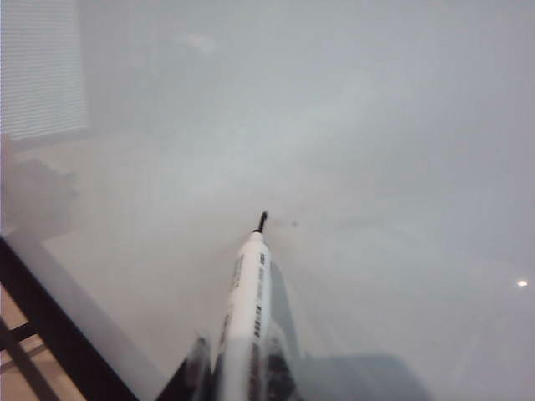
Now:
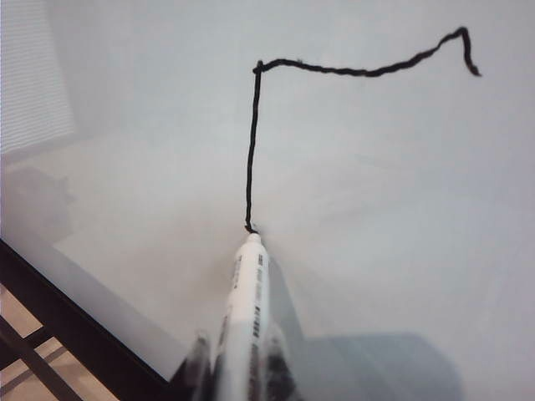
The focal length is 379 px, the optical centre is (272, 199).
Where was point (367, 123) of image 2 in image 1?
[343, 289]
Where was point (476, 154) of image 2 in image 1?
[414, 339]
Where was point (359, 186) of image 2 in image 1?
[332, 328]
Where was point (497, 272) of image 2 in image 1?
out of view
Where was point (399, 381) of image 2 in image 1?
out of view
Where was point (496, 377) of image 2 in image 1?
out of view
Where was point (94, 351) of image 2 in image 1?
[87, 375]
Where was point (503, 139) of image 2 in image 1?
[432, 337]
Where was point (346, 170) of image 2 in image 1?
[324, 314]
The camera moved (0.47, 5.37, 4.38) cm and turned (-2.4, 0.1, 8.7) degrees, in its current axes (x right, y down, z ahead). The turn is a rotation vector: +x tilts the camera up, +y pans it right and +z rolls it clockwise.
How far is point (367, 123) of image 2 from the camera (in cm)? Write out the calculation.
Same point in image 1: (343, 289)
Lens distortion: small
Corrected for the turn = (343, 289) rotated by (2.4, -0.1, -8.7) degrees = (353, 261)
Disparity in y = 261 - 123 = 138 px
Pixels from centre = 261 - 199 = 62 px
Depth = (focal length * move down - pixels from centre * move ahead) / disparity = (379 * 5.37 - 62 * 4.38) / 138 = (2035.23 - 271.56) / 138 = 1763.67 / 138 = 12.8 cm
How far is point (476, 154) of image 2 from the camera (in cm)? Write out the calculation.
Same point in image 1: (414, 339)
Lens distortion: small
Corrected for the turn = (414, 339) rotated by (2.4, -0.1, -8.7) degrees = (429, 299)
Disparity in y = 299 - 154 = 145 px
Pixels from centre = 299 - 199 = 100 px
Depth = (focal length * move down - pixels from centre * move ahead) / disparity = (379 * 5.37 - 100 * 4.38) / 145 = (2035.23 - 438) / 145 = 1597.23 / 145 = 11.0 cm
